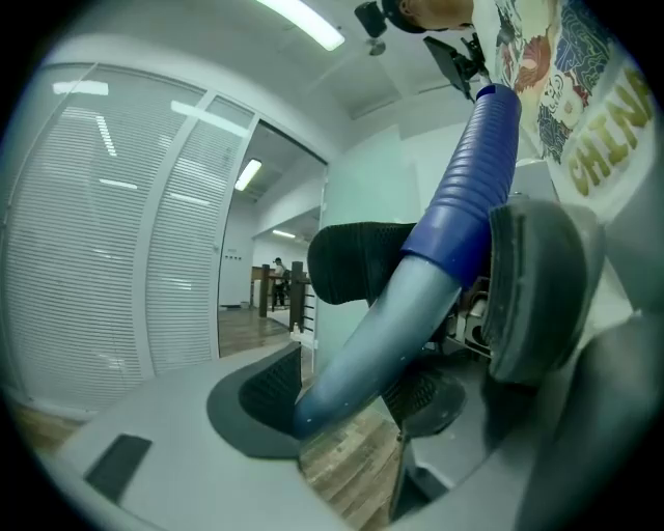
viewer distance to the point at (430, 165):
46.7 inches
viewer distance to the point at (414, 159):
50.6 inches
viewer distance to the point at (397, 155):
43.5 inches
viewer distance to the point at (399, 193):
44.0 inches
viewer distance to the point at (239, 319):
127.6 inches
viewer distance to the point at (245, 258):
178.6 inches
